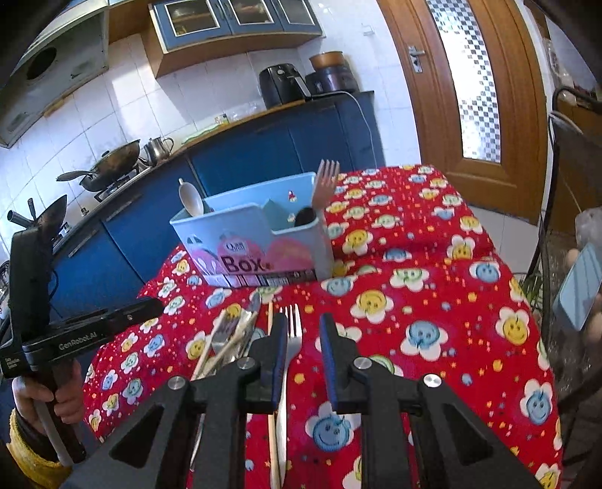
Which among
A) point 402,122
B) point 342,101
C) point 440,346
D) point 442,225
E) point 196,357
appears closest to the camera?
point 440,346

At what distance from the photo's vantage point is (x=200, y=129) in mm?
1081

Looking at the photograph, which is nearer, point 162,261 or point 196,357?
point 196,357

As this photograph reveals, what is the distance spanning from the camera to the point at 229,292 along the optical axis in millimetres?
295

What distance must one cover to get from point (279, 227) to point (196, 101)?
4.174 ft

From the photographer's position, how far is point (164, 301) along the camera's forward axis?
326 mm

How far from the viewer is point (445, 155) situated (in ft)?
3.658

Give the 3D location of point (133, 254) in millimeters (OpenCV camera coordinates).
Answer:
(-590, -25, 653)

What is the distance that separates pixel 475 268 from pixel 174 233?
852mm

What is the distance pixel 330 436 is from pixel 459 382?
0.100 meters

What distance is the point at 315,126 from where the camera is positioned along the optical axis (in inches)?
39.98

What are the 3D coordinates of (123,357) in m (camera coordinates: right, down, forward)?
(-0.267, 0.146, 0.248)

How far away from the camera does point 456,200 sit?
29.7cm

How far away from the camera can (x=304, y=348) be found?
19.4 cm

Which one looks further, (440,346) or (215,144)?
(215,144)

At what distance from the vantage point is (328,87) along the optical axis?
1129 millimetres

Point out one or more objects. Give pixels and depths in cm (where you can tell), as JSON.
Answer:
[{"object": "wooden door", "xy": [470, 75]}, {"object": "pink fork", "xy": [326, 181], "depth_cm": 21.0}, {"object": "air fryer", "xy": [280, 85], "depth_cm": 99.4}, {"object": "metal fork", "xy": [291, 331]}, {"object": "wok", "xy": [112, 158]}]

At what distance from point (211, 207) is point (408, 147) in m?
1.472
